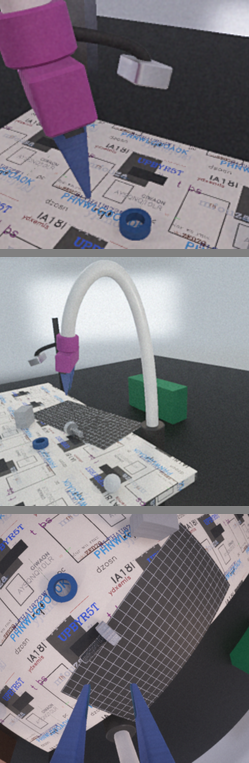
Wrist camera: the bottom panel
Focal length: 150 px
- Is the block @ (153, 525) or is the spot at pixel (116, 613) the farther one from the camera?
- I'd go with the spot at pixel (116, 613).
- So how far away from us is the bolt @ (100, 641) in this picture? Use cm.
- I'd estimate 26.3 centimeters.
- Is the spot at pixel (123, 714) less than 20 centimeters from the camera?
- nope
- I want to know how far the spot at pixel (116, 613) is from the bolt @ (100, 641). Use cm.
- The distance is about 6.6 centimeters.
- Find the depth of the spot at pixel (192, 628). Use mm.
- Around 346 millimeters.
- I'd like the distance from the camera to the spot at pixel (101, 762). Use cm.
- I'd estimate 170.0 centimeters.
